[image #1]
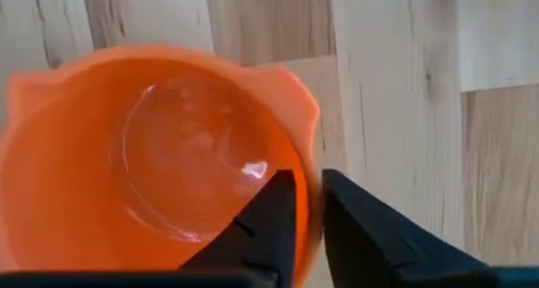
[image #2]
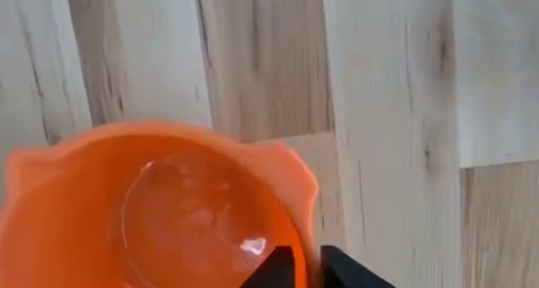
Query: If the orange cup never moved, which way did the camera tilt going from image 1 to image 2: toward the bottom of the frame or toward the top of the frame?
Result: toward the top of the frame
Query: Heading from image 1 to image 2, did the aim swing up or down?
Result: up
